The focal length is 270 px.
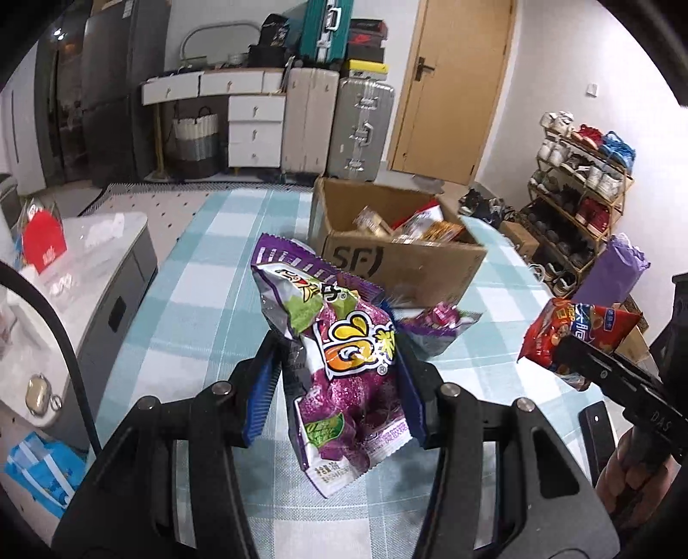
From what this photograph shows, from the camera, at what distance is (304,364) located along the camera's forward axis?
0.096 m

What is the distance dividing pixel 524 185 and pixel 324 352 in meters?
2.738

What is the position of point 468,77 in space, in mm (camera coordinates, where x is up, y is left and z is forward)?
(1876, -1260, 1795)

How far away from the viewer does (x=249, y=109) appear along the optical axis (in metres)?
1.425

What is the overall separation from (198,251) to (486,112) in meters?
2.947

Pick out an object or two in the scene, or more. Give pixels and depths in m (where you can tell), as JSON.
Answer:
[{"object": "wooden door", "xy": [455, 81], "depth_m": 1.841}, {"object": "shoe rack", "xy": [579, 185]}, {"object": "purple snack bag", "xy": [344, 366], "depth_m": 0.099}, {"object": "grey cabinet", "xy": [99, 275]}, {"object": "checked tablecloth", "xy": [206, 301], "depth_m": 0.343}, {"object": "red bag", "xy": [576, 331]}]

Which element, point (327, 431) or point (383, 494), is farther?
point (383, 494)

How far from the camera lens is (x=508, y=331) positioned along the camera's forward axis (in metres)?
0.386

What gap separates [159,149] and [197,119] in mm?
439

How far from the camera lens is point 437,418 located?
6.7 centimetres

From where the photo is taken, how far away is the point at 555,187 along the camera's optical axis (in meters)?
1.460

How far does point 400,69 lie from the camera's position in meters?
1.725

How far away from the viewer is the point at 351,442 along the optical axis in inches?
3.39

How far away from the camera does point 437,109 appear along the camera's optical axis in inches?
80.85

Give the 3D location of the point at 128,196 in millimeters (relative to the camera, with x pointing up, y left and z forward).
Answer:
(613, 1694, 1579)

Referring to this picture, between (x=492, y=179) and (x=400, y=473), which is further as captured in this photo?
(x=492, y=179)

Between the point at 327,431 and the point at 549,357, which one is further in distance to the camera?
the point at 549,357

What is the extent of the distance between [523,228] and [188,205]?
2.492 m
